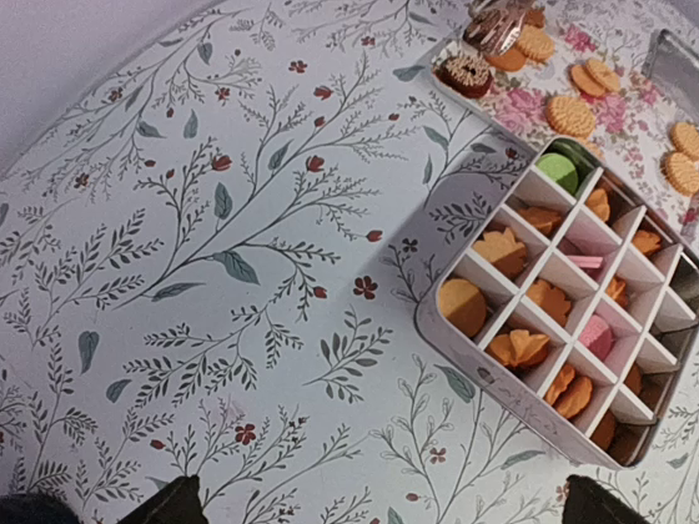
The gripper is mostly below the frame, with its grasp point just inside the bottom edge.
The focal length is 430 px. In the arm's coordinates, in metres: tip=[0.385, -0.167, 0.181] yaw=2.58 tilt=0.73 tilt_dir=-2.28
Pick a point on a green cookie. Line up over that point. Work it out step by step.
Green cookie: pixel (553, 165)
Where the gripper would land: (349, 444)
Offset right in the picture ≈ 0.151 m
Offset up in the picture ≈ 0.200 m
Picture right, in the arm's axes = (cos(yaw), sin(yaw)) = (cos(2.58), sin(2.58)) = (-0.846, 0.533)
Picture up, in the arm's axes = (-sin(yaw), cos(yaw)) = (-0.533, -0.846)
Move = offset right × picture right + offset up × picture up = 0.151 × (-0.846, 0.533) + 0.200 × (-0.533, -0.846) = (-0.234, -0.089) m
New position = tip + move = (0.385, -0.167) + (-0.234, -0.089) = (0.151, -0.256) m
Length of the move = √((-0.234)² + (-0.089)²) = 0.250 m
Lined up before the move (within 0.02 m)? 0.250 ≥ 0.02, so no
